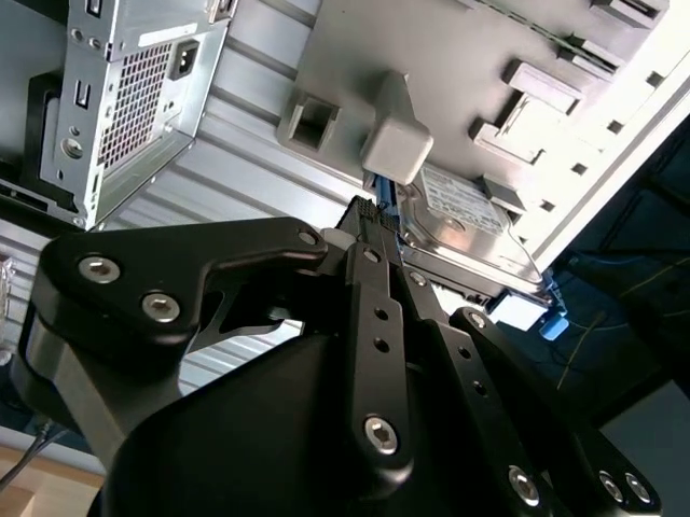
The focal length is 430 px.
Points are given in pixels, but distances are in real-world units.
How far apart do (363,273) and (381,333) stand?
27mm

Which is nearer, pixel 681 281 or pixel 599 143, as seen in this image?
pixel 599 143

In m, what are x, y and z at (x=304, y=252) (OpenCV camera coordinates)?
(-0.010, -0.001, 0.107)

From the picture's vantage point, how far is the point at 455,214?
0.28 m

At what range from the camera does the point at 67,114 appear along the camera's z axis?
181mm

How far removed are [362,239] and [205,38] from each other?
0.25 metres

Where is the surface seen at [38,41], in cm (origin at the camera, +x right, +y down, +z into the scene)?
(-12.9, -9.1, 17.9)

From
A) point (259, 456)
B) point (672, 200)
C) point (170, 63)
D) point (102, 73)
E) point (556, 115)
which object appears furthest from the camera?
point (672, 200)

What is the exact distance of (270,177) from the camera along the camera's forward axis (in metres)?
0.38

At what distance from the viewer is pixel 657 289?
1.38 meters

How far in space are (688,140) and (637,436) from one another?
1.11m

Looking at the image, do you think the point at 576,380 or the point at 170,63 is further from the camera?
the point at 576,380

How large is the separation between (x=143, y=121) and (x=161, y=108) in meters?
0.03

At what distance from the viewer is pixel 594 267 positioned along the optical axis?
1.34 m

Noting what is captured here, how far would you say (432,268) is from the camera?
0.23 m

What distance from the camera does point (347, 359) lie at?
0.08 metres

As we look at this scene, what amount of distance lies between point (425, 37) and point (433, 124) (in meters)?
0.06

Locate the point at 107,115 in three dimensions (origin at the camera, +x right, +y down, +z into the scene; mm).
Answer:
(-104, -62, 186)

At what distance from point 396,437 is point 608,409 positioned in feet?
6.67

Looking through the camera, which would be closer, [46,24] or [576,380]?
[46,24]

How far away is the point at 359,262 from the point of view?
0.382ft

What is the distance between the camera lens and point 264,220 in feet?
0.36

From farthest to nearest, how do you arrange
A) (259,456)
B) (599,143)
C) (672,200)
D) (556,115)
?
(672,200), (599,143), (556,115), (259,456)
